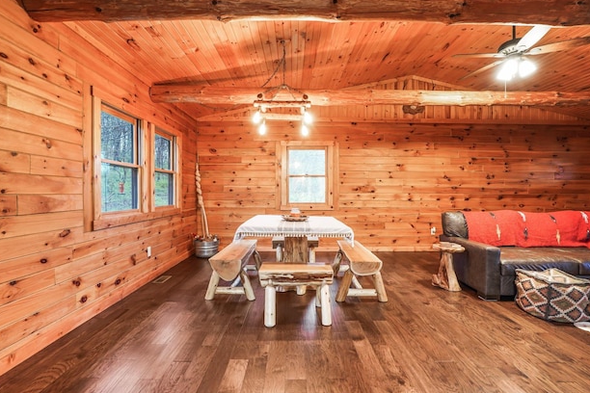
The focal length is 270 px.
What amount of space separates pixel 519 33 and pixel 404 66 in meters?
1.49

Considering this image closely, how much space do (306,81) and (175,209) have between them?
291 cm

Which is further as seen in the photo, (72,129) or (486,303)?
(486,303)

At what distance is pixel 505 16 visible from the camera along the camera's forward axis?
201 cm

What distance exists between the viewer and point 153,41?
2.77 meters

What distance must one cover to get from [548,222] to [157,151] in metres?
5.35

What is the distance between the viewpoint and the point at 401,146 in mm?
5294

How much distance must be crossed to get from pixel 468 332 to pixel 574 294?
1.00 metres

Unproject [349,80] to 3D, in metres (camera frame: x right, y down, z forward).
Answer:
(0.94, -2.02, 4.78)

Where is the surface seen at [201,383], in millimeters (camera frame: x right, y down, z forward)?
(-547, 1101, 1598)

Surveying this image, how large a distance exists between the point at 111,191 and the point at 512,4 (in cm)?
384

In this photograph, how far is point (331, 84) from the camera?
189 inches

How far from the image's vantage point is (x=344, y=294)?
2778 millimetres

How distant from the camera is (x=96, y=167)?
8.26 ft

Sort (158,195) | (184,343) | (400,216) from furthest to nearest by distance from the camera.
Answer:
1. (400,216)
2. (158,195)
3. (184,343)

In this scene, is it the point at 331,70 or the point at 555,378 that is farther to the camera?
the point at 331,70

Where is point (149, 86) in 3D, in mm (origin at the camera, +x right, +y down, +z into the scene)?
(-1884, -1432, 3565)

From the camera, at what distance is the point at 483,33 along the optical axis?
3.42 m

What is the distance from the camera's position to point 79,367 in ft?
5.72

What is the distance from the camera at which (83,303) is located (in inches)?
92.6

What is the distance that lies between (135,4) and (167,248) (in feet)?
10.0

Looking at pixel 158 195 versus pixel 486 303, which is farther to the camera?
pixel 158 195

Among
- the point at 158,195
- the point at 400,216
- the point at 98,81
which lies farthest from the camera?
the point at 400,216
